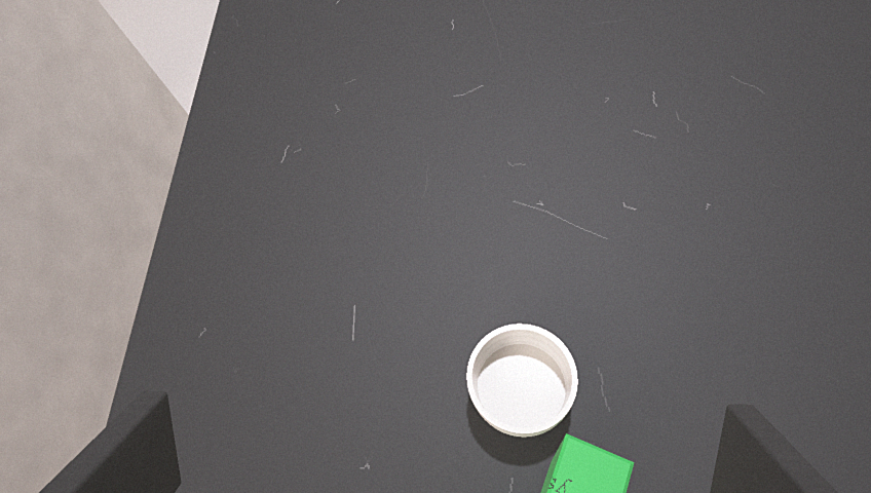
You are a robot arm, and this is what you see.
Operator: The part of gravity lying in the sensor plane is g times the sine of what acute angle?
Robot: About 29°
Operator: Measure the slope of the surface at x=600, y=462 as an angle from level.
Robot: About 0°
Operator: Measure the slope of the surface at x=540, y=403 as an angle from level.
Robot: About 0°
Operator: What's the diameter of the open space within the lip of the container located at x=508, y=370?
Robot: About 3 centimetres
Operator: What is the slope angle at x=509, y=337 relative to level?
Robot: About 86°
